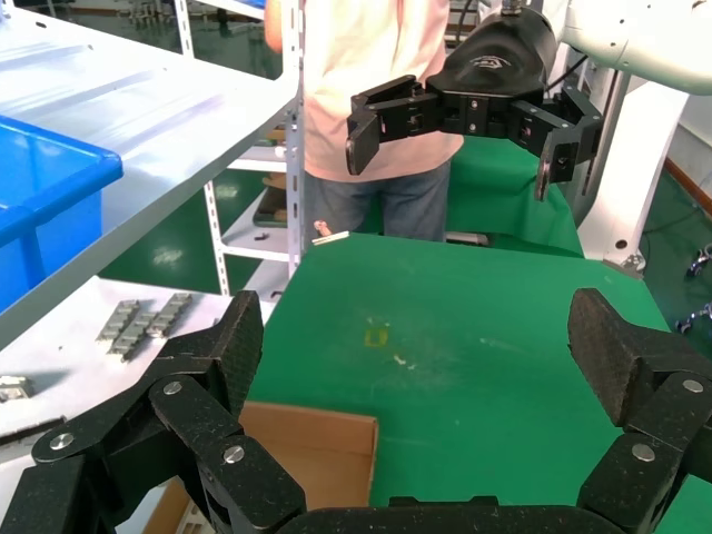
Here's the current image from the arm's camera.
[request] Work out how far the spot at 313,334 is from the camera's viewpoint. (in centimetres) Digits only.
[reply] 69.3
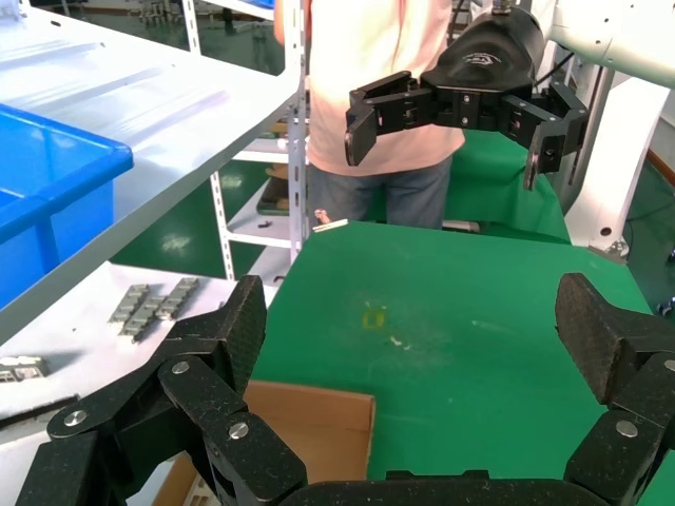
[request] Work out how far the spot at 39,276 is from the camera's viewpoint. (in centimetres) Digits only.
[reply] 30.6
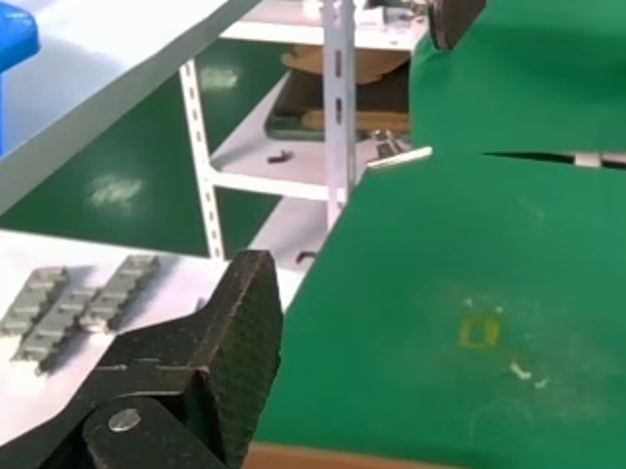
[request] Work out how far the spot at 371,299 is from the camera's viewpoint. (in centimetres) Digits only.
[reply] 72.6
